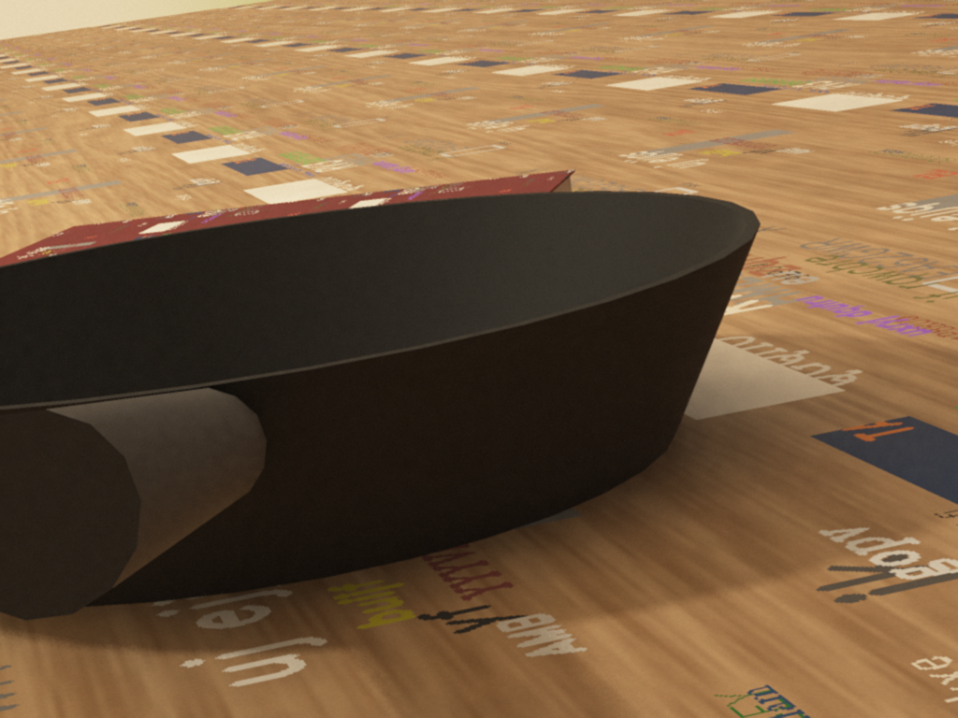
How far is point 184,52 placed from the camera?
116.41 inches

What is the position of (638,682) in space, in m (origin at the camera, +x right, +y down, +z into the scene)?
(0.025, 0.050, 0.353)

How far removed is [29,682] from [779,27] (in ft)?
4.96

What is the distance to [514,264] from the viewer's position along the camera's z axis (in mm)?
605

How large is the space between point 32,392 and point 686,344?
20.7cm

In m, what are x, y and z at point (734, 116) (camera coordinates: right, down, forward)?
(0.134, -0.127, 1.188)

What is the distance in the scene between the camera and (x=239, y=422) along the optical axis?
0.37 m

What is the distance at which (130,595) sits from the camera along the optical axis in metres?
0.43

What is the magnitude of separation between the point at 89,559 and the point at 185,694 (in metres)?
0.15

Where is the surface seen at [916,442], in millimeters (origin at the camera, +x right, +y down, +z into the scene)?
(91, 18, 475)

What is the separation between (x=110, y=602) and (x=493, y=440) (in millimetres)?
80

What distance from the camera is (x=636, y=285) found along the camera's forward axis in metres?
0.57

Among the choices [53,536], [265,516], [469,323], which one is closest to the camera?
[53,536]

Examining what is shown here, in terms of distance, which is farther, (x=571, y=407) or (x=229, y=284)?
(x=229, y=284)

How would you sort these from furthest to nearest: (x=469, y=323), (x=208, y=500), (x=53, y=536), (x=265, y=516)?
(x=469, y=323) → (x=265, y=516) → (x=208, y=500) → (x=53, y=536)

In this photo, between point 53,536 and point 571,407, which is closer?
point 53,536

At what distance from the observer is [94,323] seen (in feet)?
2.02

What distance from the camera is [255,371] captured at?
61.9cm

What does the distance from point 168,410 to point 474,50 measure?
1836mm

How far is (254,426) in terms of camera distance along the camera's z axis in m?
0.39

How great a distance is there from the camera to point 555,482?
1.480 feet

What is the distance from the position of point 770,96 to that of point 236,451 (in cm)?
95.4
